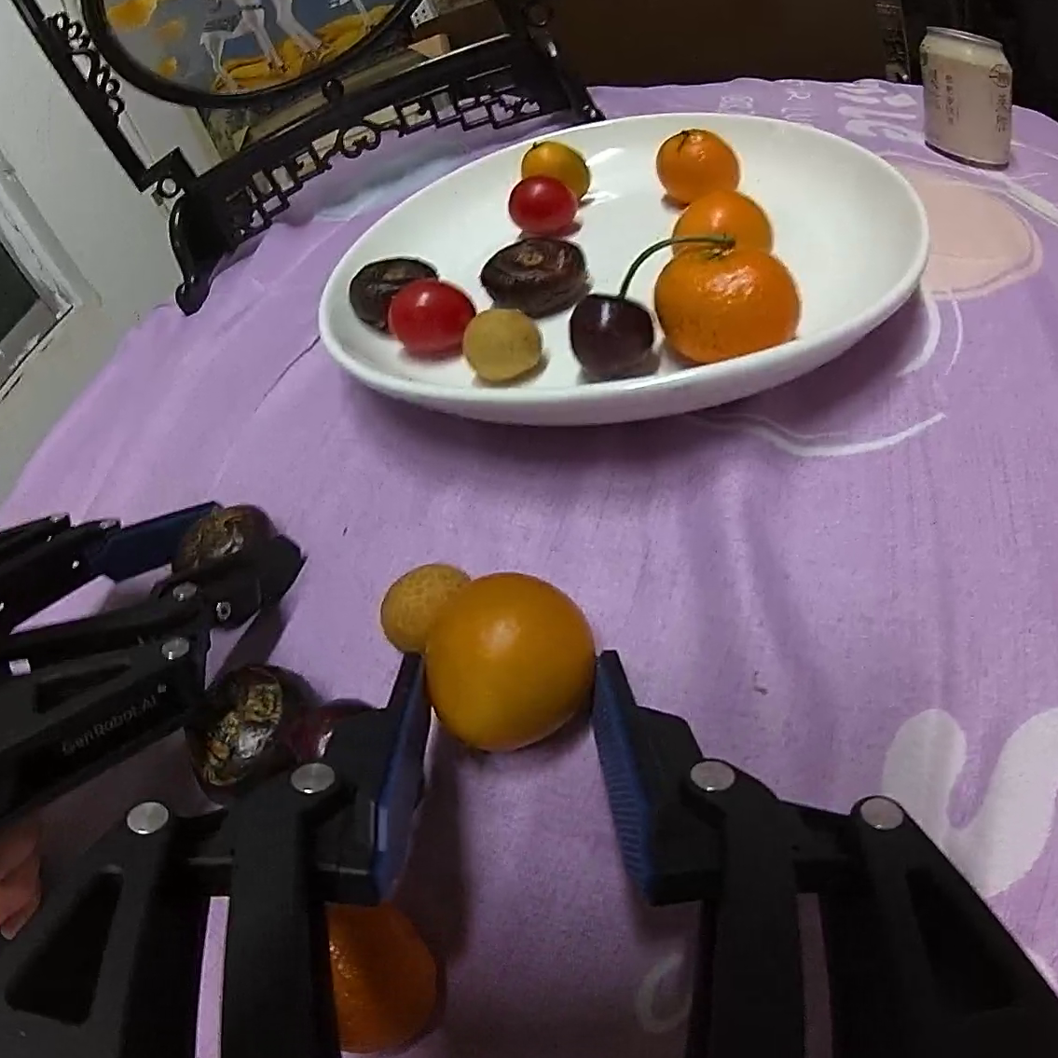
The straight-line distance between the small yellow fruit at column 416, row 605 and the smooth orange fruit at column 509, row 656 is 3.5 cm.
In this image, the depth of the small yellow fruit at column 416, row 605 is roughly 13.5 cm.
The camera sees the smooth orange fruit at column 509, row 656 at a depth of 10.8 cm.
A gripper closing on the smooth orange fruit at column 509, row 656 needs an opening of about 3.4 cm.
